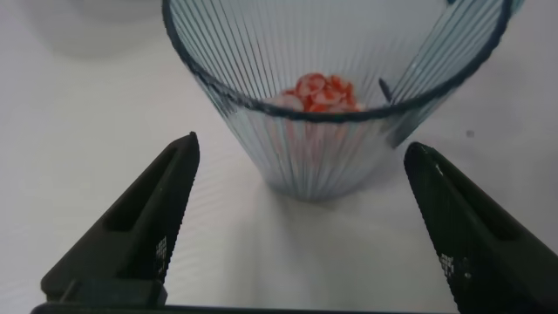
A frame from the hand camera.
Depth of the cup at (331, 113) from the viewer? Tell me briefly.
5.7 centimeters.
What's the camera depth reading for the point at (466, 242)? Tell me briefly.
About 8.2 centimeters from the camera.
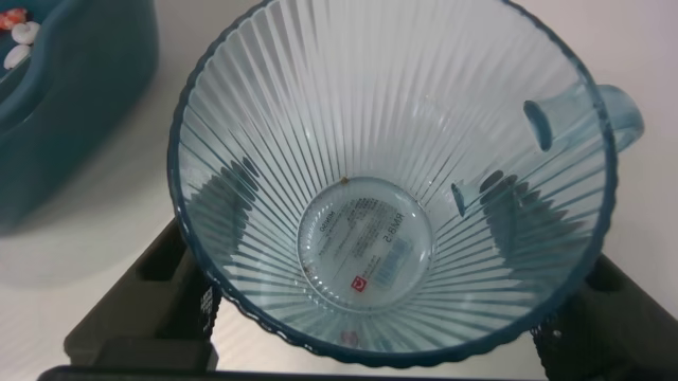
Depth of the point at (162, 202) from the viewer? Tell me briefly.
18.1 centimeters.
What's the camera depth reading for the point at (89, 160)? Tell me briefly.
About 18.9 centimeters from the camera.
